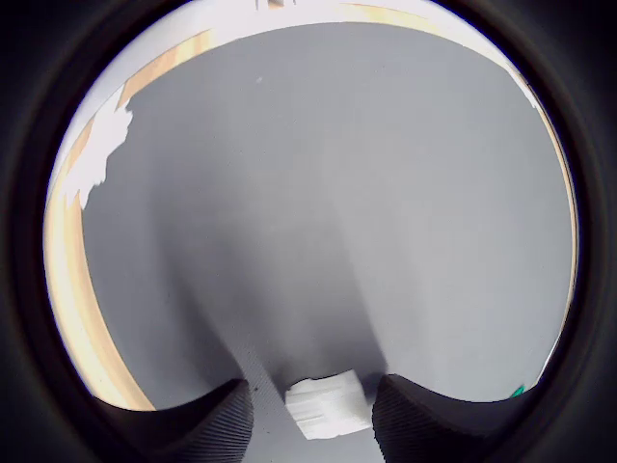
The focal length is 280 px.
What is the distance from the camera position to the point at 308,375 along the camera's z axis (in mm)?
79

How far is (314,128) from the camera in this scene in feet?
0.262

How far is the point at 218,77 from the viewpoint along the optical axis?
0.255 feet

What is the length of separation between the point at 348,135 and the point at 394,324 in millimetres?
62

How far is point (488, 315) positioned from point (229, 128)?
12.2cm

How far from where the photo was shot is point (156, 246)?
0.077 meters

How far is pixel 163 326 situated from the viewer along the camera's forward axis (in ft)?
0.251

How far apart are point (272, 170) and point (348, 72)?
49mm

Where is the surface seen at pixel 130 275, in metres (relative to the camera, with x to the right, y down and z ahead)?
(-0.067, 0.013, 0.076)

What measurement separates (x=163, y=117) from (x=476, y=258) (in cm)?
13.1

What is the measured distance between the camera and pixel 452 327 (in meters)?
0.082

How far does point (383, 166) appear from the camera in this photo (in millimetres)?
81

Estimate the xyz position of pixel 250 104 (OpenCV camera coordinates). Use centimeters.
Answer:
(-2.1, -4.5, 7.9)

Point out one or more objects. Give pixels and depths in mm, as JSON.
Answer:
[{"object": "white terminal", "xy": [329, 405], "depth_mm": 75}]

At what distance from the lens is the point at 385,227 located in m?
0.081
